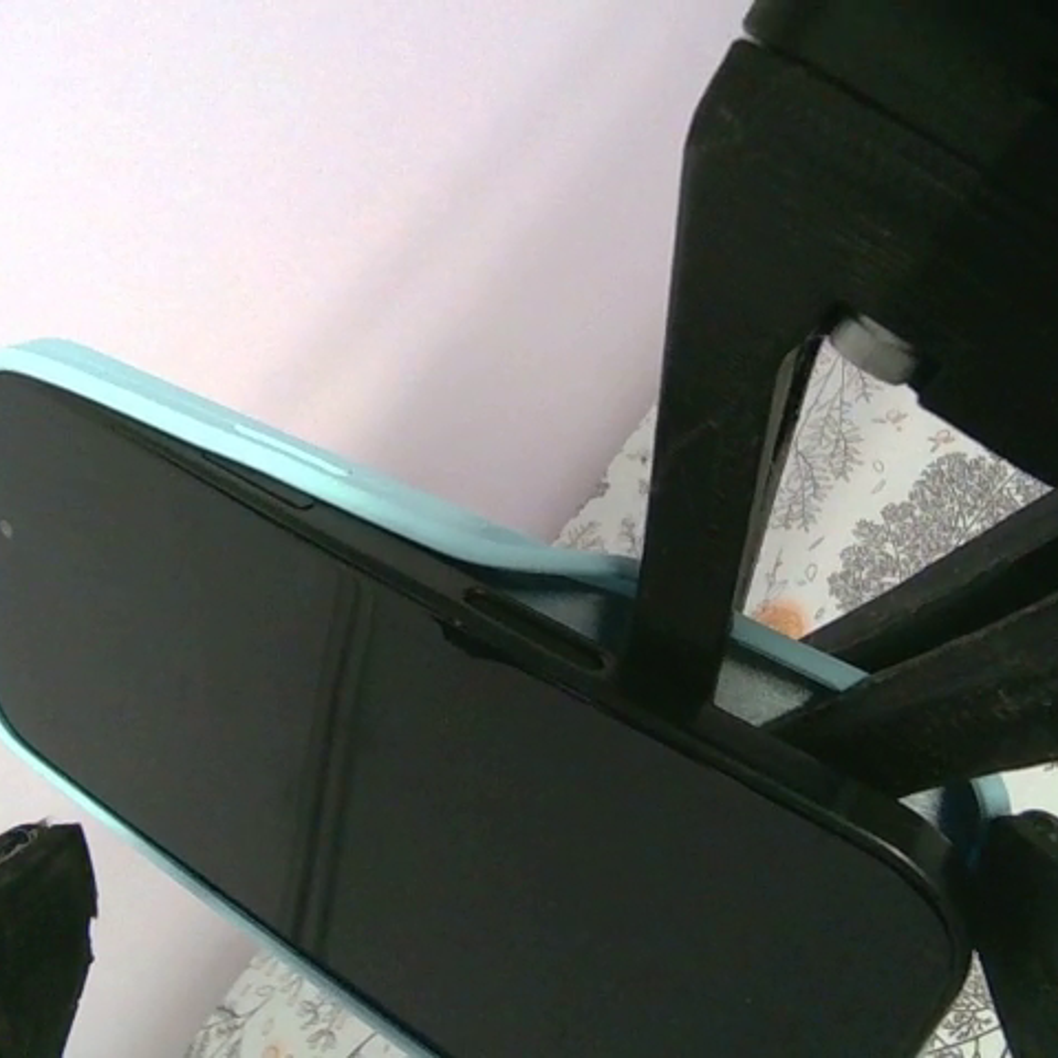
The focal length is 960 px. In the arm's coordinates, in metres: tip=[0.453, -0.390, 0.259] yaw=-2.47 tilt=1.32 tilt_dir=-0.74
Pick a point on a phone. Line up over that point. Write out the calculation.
Phone: at (565, 876)
Where the gripper would land: (638, 960)
Gap right in the picture ≈ -0.005 m
Gap up in the picture ≈ 0.008 m
Picture right, in the arm's axes = (cos(yaw), sin(yaw)) = (cos(-2.47), sin(-2.47)) = (-0.783, -0.622)
Picture up, in the arm's axes = (-sin(yaw), cos(yaw)) = (0.622, -0.783)
Move = gap right × picture right + gap up × picture up = -0.005 × (-0.783, -0.622) + 0.008 × (0.622, -0.783) = (0.009, -0.003) m
Target = tip + move = (0.453, -0.390) + (0.009, -0.003) = (0.462, -0.393) m
Length of the move = √(0.009² + (-0.003)²) = 0.009 m
Lined up already (within 0.02 m)? 0.009 < 0.02, so yes
